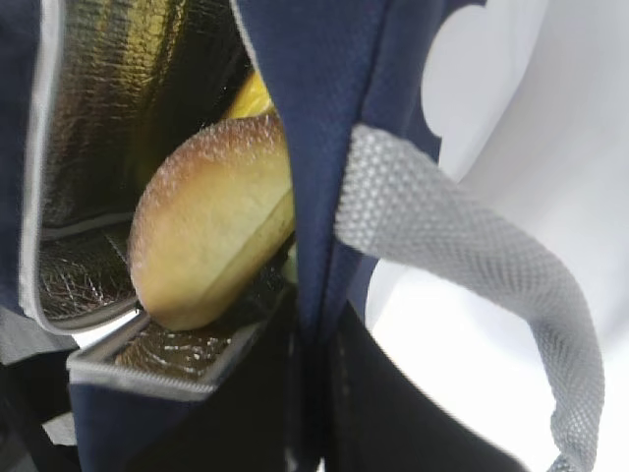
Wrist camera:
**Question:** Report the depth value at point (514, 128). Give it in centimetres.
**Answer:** Point (514, 128) sits about 27.3 cm away.

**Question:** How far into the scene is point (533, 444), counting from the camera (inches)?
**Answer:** 10.4 in from the camera.

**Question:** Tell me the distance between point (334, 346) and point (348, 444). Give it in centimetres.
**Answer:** My estimate is 2.9 cm.

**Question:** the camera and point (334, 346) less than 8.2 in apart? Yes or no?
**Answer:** Yes

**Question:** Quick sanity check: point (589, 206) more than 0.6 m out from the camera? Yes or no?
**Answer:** No

